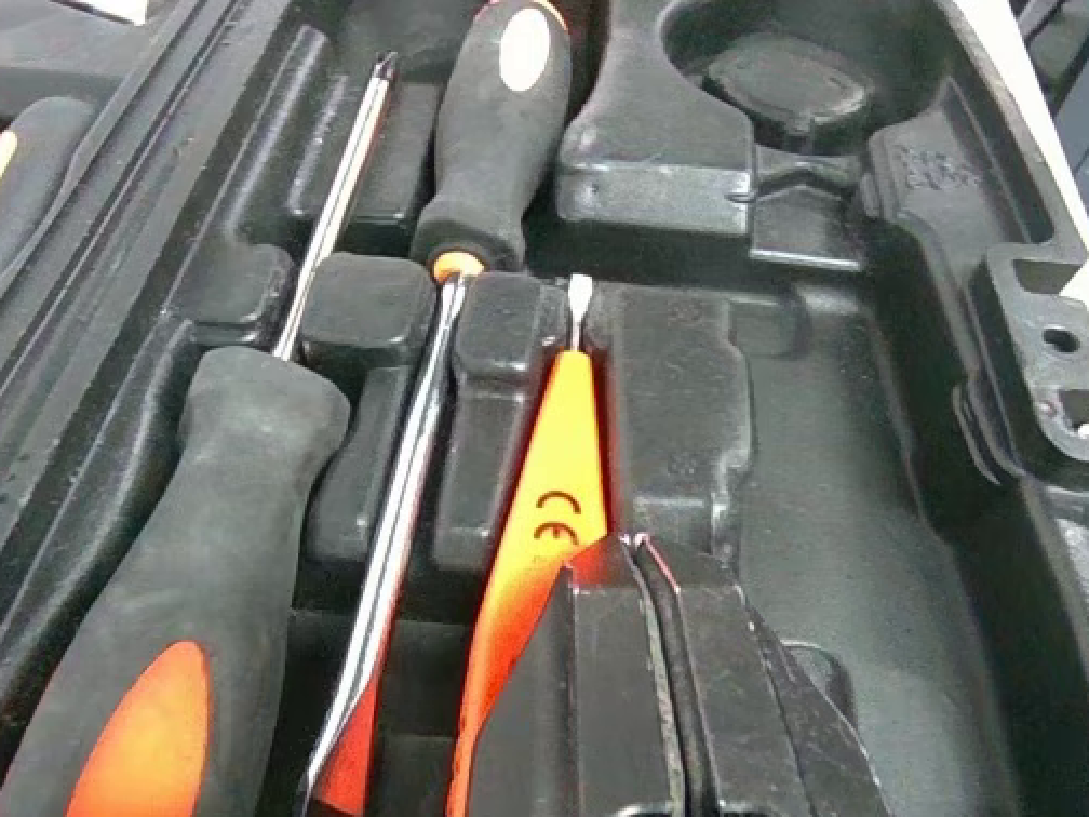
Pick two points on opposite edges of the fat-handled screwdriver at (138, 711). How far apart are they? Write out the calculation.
True size: about 2.4 cm
Endpoints: (53, 679), (267, 760)
Apparent size = sqrt((267 - 53)^2 + (760 - 679)^2) = 229 px
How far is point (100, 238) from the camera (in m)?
0.127
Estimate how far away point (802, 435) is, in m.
0.137
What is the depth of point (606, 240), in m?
0.153
